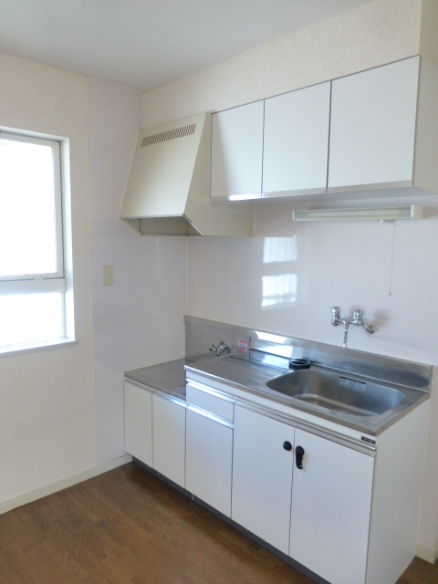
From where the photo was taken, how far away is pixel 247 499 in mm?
2244

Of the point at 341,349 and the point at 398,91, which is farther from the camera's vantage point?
the point at 341,349

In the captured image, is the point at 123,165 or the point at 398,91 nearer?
the point at 398,91

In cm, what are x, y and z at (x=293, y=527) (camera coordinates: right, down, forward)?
(35, 111, 204)

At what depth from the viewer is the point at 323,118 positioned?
6.43 feet

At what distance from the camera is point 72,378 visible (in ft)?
9.14

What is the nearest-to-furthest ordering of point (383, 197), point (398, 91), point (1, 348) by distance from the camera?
1. point (398, 91)
2. point (383, 197)
3. point (1, 348)

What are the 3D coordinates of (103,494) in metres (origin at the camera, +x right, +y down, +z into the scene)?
(-0.73, 1.28, 2.75)

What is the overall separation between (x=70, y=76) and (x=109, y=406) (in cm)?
212

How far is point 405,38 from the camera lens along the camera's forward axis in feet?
5.57

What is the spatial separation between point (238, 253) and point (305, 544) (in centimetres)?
172

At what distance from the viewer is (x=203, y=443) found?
247 centimetres

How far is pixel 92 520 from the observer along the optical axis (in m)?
2.49

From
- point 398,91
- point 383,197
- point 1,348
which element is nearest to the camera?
point 398,91

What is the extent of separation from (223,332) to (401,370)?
1260 millimetres

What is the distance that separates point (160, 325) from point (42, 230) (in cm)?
105

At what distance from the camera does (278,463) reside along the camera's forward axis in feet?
6.79

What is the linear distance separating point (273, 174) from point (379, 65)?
65 centimetres

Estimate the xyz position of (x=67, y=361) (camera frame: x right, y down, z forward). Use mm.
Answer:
(-961, 444, 2754)

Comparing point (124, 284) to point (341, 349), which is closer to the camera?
point (341, 349)

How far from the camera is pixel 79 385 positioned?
9.27 ft

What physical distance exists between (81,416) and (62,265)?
3.28ft

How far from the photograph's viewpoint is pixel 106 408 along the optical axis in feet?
9.75
